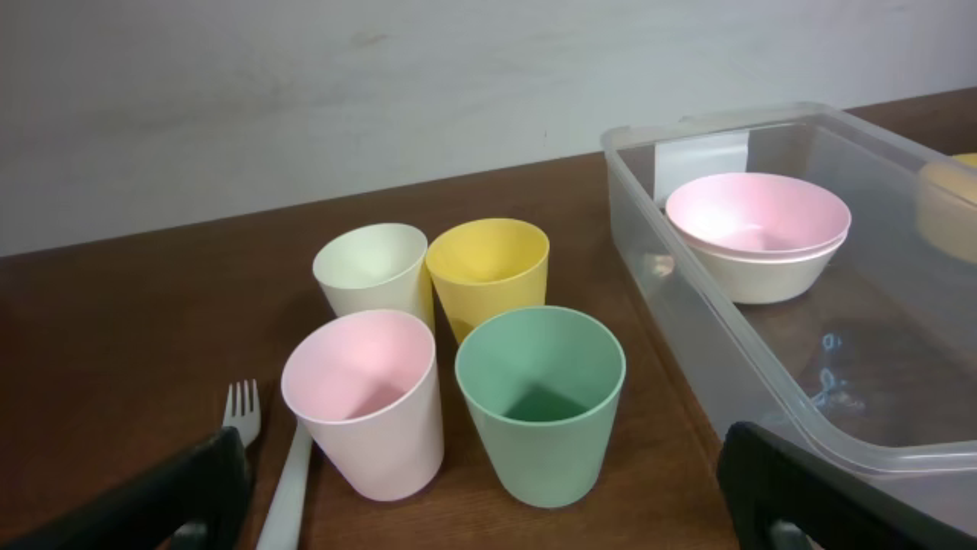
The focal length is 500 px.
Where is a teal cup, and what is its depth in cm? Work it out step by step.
Location: (541, 356)
Edge pixels: (518, 311), (589, 489)
Size in pixels = √((589 − 518)² + (489 − 311)²) = 192 px
Real size ≈ 9.7 cm
Distance = focal length × real size / size in pixels = 500 × 9.7 / 192 = 25.3 cm
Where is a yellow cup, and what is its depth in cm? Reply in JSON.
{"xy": [490, 252], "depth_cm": 34.6}
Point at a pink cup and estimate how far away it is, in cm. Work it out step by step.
Location: (361, 394)
Edge pixels: (353, 313), (370, 497)
Size in pixels = √((370 − 353)² + (497 − 313)²) = 185 px
Real size ≈ 9.7 cm
Distance = focal length × real size / size in pixels = 500 × 9.7 / 185 = 26.2 cm
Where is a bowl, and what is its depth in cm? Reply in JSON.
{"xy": [757, 216], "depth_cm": 39.6}
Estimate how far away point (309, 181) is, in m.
0.593
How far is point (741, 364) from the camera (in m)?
0.216
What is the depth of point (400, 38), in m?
0.525
